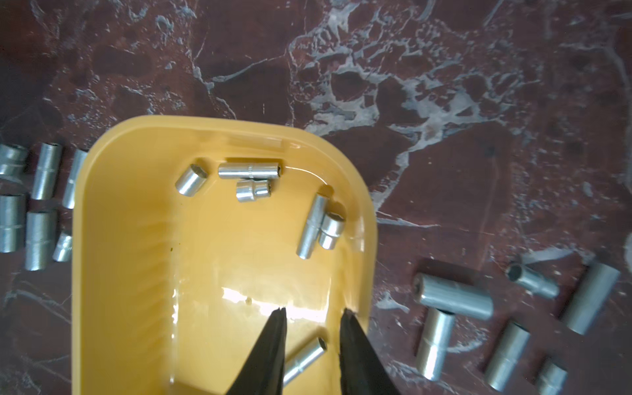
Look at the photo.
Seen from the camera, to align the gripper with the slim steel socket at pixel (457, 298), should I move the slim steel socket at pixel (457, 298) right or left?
Left.

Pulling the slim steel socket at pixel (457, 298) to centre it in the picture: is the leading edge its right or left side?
Left.

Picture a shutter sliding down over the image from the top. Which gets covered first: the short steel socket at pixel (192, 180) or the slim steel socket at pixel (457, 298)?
The short steel socket.

